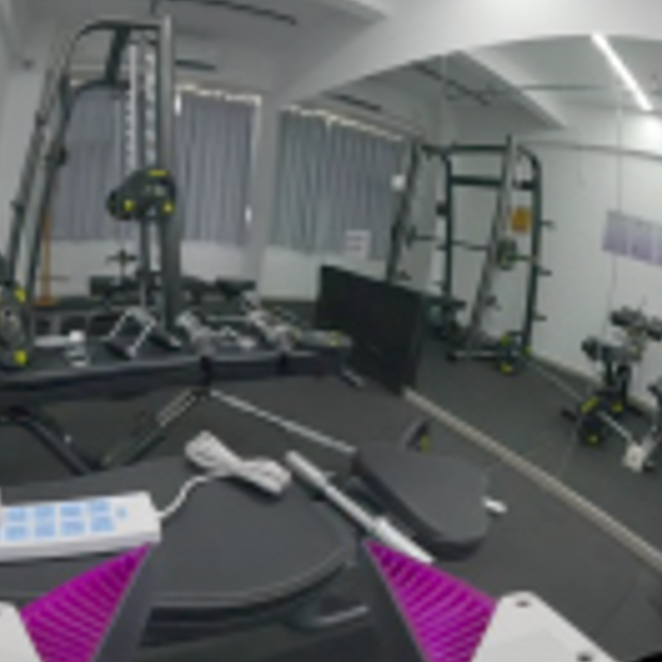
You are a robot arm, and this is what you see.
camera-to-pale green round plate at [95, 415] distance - Not visible
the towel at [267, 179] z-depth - Towel not visible
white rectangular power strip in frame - True
